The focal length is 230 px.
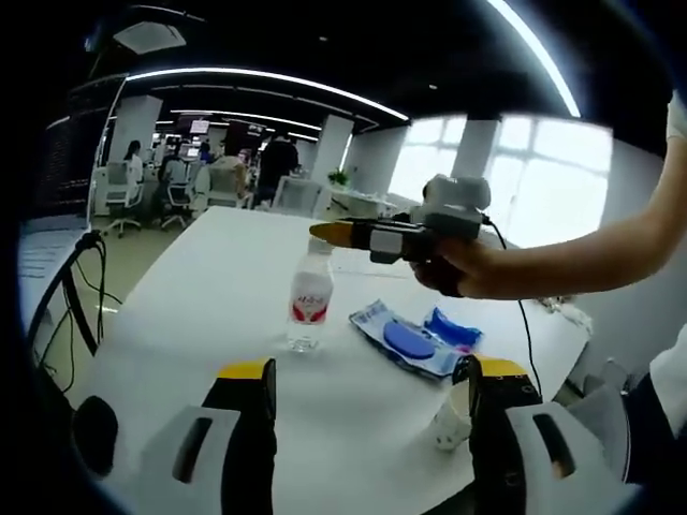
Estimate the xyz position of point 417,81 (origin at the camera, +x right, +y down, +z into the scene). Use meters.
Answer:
(0.855, -3.089, 2.834)

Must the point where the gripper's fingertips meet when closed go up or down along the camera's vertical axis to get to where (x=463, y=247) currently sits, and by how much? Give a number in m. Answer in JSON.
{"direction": "up", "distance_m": 0.068}

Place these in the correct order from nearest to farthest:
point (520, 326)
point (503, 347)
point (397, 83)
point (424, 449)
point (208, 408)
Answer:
1. point (208, 408)
2. point (424, 449)
3. point (503, 347)
4. point (520, 326)
5. point (397, 83)

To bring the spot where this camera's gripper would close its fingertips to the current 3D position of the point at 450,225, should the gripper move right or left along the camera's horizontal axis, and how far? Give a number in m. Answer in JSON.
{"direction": "right", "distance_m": 0.090}

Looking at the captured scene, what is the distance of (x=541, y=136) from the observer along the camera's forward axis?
181.9 cm

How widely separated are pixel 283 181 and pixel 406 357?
185.6 cm

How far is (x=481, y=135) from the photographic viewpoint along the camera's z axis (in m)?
2.65

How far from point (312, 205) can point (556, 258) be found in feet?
6.97

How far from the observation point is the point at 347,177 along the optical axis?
3.74 metres

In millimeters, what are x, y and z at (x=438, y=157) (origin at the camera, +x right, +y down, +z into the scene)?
(1258, -1868, 3510)

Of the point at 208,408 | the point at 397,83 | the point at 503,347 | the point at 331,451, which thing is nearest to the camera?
the point at 208,408

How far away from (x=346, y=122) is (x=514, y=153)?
14.294 feet

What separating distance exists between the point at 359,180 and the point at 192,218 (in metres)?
4.46

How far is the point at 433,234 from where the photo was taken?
225mm

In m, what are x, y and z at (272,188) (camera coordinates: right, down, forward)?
(-1.034, -0.838, 2.252)

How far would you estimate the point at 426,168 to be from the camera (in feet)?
12.34

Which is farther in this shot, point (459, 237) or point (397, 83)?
point (397, 83)

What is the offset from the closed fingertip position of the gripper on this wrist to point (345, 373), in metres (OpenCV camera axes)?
(-0.028, 0.109, 0.180)

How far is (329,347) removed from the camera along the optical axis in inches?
13.74

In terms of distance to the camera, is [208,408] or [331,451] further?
[331,451]

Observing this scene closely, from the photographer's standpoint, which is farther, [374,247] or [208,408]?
[374,247]

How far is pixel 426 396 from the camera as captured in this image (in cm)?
29.6

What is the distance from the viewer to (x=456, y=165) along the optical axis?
3094 mm

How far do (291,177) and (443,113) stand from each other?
3282 millimetres

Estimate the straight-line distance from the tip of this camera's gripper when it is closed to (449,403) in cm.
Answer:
16.2

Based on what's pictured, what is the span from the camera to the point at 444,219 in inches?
8.79

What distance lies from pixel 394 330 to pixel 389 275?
0.31 meters
